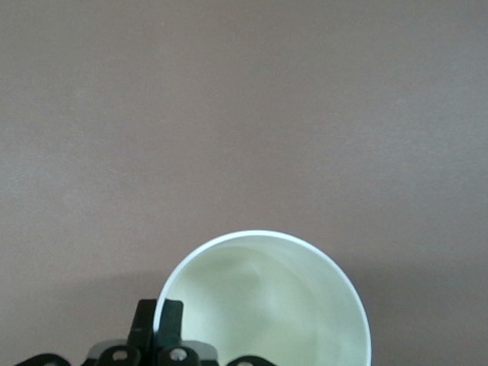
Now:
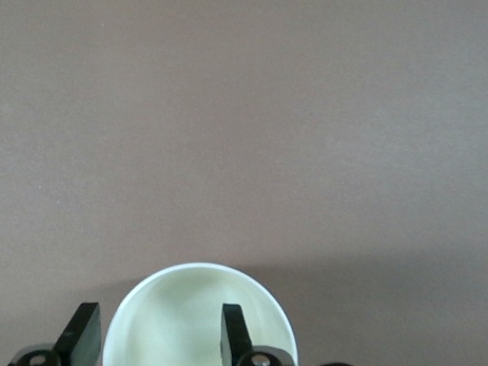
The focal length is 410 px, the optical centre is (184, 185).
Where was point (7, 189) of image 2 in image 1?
[81, 162]
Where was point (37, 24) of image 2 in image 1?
[106, 23]
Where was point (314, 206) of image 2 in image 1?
[343, 181]
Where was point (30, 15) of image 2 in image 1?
[99, 14]
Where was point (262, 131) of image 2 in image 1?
[299, 116]
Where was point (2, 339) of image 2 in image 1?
[76, 289]
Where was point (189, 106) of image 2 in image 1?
[236, 94]
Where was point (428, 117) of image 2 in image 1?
[442, 107]
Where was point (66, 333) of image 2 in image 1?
on the gripper
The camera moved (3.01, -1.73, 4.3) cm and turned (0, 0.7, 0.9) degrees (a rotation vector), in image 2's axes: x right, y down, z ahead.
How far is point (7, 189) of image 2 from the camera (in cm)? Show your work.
In image 1: (81, 162)
Lens distortion: small
With the camera's turn undone = (81, 162) rotated by (0, -0.7, -0.9) degrees = (75, 164)
Shift in x = 75 - 7 = 68 px
Pixels from centre = 75 - 184 = -109 px
Depth = (focal length · move right - pixels from centre · move ahead) / shift = (410 · 3.01 - (-109) · 4.3) / 68 = (1234.1 - (-468.7)) / 68 = 1702.8 / 68 = 25.0 cm
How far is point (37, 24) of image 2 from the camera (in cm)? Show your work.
In image 1: (106, 23)
Lens distortion: small
With the camera's turn undone = (106, 23) rotated by (0, -0.7, -0.9) degrees = (98, 24)
Shift in x = 98 - 37 = 61 px
Pixels from centre = 98 - 184 = -86 px
Depth = (focal length · move right - pixels from centre · move ahead) / shift = (410 · 3.01 - (-86) · 4.3) / 61 = (1234.1 - (-369.8)) / 61 = 1603.9 / 61 = 26.3 cm
